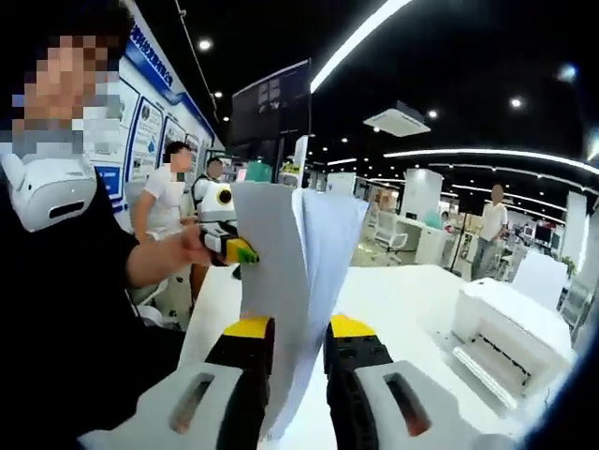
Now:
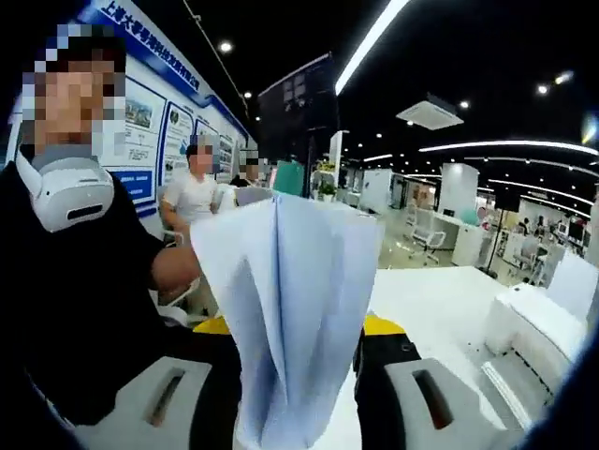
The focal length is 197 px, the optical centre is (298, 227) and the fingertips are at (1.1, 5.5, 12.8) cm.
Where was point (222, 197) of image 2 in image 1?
[205, 192]
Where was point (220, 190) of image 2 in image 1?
[202, 186]
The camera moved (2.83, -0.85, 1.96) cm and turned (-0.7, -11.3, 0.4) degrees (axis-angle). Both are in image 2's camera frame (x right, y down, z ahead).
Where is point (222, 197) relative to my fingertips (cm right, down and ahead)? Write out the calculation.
Match in image 1: (205, 192)
Lens distortion: too large to triangulate
Estimated depth: about 30.1 cm
Right of the camera: about -12.4 cm
Down from the camera: about -5.0 cm
From the fingertips = (right, down, depth) - fingertips = (-12.4, -5.0, 30.1) - (1.1, 5.5, 12.8) = (-13.5, -10.5, 17.3) cm
Would closing now pinch that exact spot? no
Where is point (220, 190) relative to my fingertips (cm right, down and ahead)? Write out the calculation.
Match in image 1: (202, 186)
Lens distortion: too large to triangulate
Estimated depth: about 30.6 cm
Right of the camera: about -13.0 cm
Down from the camera: about -6.2 cm
From the fingertips = (right, down, depth) - fingertips = (-13.0, -6.2, 30.6) - (1.1, 5.5, 12.8) = (-14.1, -11.7, 17.8) cm
Would closing now pinch that exact spot? no
